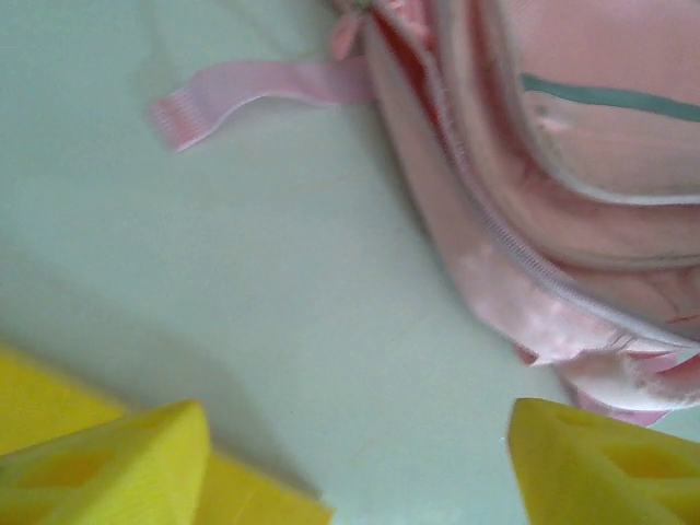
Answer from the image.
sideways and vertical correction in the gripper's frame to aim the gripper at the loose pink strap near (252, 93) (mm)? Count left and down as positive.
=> +53, -51
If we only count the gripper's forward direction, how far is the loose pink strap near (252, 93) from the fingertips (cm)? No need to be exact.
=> 16
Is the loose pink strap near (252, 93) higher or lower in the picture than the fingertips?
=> higher
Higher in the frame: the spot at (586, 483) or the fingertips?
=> the fingertips
